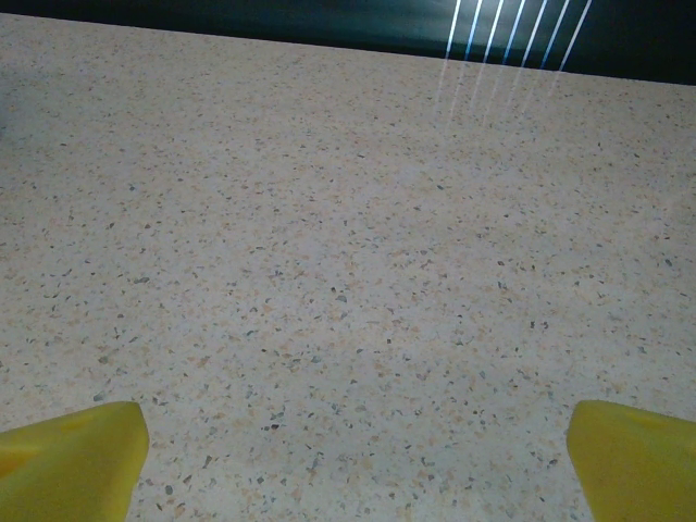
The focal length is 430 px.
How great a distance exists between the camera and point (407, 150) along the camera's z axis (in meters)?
0.296

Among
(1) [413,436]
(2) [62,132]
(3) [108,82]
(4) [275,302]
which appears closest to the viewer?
(1) [413,436]

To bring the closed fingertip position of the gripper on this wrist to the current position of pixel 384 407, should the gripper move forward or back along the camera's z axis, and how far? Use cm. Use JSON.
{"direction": "forward", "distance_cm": 8.6}

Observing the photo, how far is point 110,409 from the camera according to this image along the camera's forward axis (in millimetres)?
85

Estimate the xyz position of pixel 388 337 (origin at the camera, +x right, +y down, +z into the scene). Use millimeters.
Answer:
(18, 34, 200)

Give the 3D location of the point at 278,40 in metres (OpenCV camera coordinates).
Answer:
(-0.070, -0.222, 0.418)

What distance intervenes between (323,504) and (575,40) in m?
0.436

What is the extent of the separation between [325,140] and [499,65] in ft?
0.661

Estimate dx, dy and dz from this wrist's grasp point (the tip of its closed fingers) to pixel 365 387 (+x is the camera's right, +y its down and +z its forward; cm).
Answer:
(0.6, 1.8, 9.1)

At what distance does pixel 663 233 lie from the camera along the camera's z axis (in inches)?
10.10

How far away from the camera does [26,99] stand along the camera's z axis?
312 mm

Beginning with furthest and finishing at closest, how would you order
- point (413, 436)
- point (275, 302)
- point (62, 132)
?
1. point (62, 132)
2. point (275, 302)
3. point (413, 436)

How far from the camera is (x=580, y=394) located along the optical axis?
187mm

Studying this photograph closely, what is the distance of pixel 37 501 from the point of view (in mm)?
65

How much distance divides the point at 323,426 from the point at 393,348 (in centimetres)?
4.8

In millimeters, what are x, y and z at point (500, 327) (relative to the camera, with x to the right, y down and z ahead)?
(74, 30, 207)

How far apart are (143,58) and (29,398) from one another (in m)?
0.303

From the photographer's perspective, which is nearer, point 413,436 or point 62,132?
point 413,436

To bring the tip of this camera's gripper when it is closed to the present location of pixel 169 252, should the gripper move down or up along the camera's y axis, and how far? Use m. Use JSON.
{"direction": "up", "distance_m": 0.041}

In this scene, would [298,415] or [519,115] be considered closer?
[298,415]

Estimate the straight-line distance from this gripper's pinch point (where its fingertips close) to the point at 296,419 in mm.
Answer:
89

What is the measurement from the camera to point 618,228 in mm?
257

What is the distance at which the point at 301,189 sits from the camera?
0.864ft

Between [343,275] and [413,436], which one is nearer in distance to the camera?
[413,436]

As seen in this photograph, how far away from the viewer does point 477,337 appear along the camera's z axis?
20.3cm

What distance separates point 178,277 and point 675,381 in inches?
9.56

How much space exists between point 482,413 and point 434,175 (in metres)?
0.158
